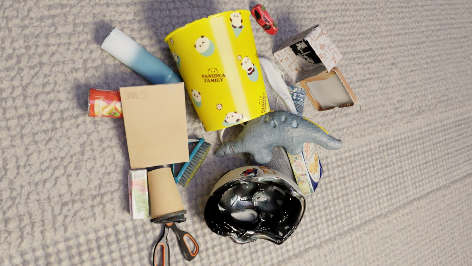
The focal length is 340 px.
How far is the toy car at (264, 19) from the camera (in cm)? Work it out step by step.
Edges: (255, 5), (275, 34)
Actual size parallel to the image plane ≈ 10.9 cm
Apparent size = √((275 - 255)² + (34 - 5)²) = 35 px
Depth = focal length · actual size / apparent size = 340 · 10.9 / 35 = 105.9 cm
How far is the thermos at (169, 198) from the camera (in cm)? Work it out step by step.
Edges: (166, 167), (166, 223)
Actual size parallel to the image plane ≈ 14.3 cm
Apparent size = 223 - 167 = 56 px
Depth = focal length · actual size / apparent size = 340 · 14.3 / 56 = 86.8 cm
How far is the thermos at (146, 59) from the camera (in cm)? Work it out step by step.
Edges: (109, 32), (180, 82)
Actual size parallel to the image plane ≈ 22.2 cm
Apparent size = √((180 - 109)² + (82 - 32)²) = 87 px
Depth = focal length · actual size / apparent size = 340 · 22.2 / 87 = 86.8 cm
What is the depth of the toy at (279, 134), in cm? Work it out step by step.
Edges: (215, 155), (327, 133)
Actual size parallel to the image plane ≈ 31.3 cm
Apparent size = √((327 - 215)² + (155 - 133)²) = 114 px
Depth = focal length · actual size / apparent size = 340 · 31.3 / 114 = 93.4 cm
